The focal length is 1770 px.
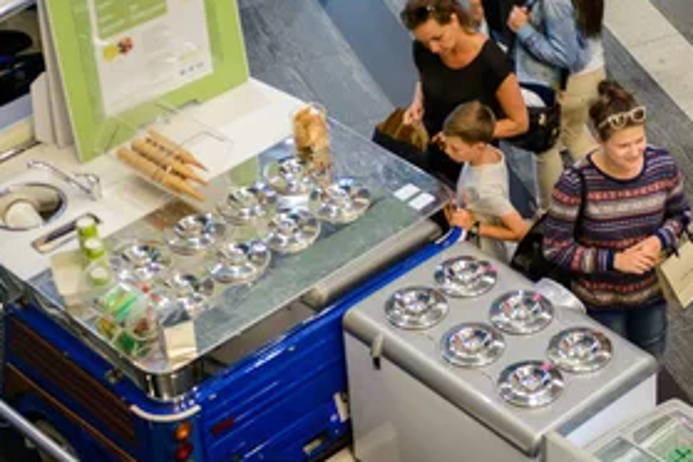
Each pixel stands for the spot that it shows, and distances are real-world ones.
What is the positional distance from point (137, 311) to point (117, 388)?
258mm

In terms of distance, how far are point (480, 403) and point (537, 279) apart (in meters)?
0.80

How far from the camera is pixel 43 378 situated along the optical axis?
19.3ft

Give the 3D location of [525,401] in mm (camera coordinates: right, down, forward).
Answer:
(509, 485, 5029)

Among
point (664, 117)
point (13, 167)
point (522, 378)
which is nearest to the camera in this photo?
point (522, 378)

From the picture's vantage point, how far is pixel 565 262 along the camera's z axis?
17.8 ft

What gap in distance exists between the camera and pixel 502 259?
6118mm

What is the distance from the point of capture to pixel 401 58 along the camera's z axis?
328 inches

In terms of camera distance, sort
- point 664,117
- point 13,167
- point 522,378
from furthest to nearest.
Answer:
point 664,117 → point 13,167 → point 522,378

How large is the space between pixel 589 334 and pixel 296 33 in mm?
3754

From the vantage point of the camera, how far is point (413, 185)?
6.01 m

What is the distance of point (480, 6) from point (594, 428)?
2668 mm

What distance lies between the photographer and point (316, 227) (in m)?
5.87

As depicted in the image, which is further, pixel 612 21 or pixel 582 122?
pixel 612 21

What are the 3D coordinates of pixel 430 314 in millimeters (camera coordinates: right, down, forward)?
(258, 254, 5410)

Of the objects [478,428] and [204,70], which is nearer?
[478,428]

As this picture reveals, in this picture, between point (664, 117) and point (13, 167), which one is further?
point (664, 117)

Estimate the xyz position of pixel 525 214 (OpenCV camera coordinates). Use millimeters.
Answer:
(726, -65, 7147)

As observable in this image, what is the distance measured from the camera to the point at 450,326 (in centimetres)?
535

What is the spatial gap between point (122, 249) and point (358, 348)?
901 millimetres

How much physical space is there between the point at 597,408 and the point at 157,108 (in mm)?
2239

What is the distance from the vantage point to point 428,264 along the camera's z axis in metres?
5.62

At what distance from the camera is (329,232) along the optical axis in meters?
5.85
